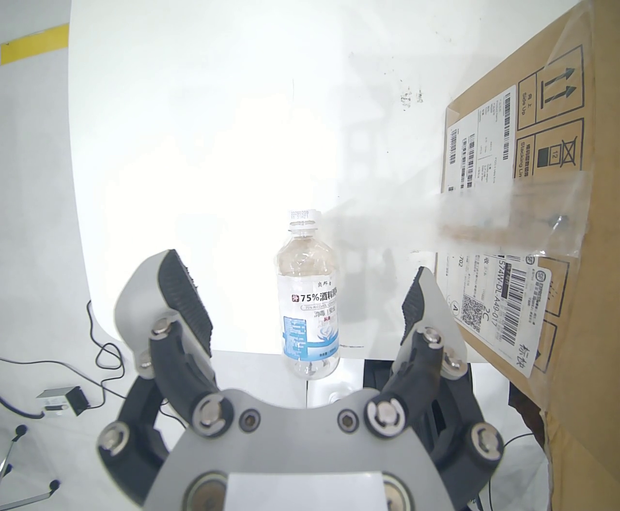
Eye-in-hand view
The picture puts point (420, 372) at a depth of 7.4 centimetres.
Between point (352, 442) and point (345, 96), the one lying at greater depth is point (345, 96).
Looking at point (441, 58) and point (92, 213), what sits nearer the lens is point (441, 58).
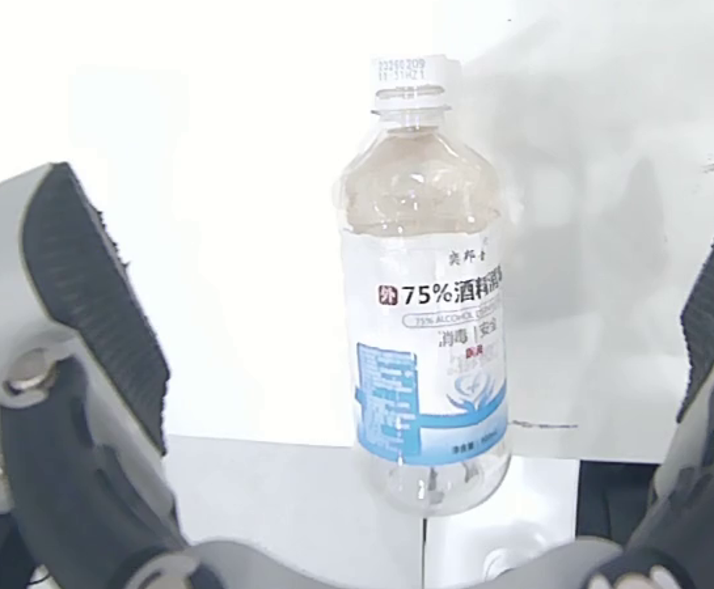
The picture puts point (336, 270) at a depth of 29.6 centimetres.
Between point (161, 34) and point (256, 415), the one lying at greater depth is point (256, 415).
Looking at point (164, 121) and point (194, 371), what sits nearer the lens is point (164, 121).
